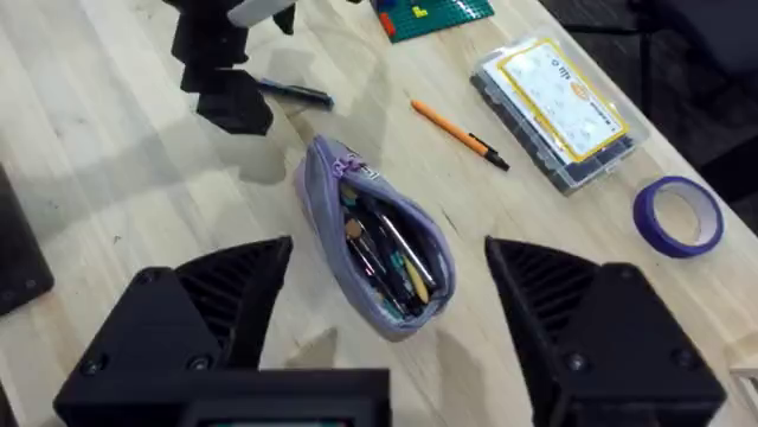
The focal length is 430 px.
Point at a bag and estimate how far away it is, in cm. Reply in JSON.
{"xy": [333, 171], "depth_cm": 40.2}
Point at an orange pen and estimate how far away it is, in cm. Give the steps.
Pixel: (467, 138)
Endpoints: (412, 100), (508, 167)
Span in the image = √((508 - 412)² + (167 - 100)²) = 117 px
True span ≈ 14.4 cm
Depth = focal length · true span / span in the image = 430 · 14.4 / 117 = 52.9 cm
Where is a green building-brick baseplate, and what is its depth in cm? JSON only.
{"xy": [428, 24], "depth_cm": 58.8}
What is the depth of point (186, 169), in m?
0.485
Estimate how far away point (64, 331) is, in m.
0.417
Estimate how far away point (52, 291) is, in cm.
42.8
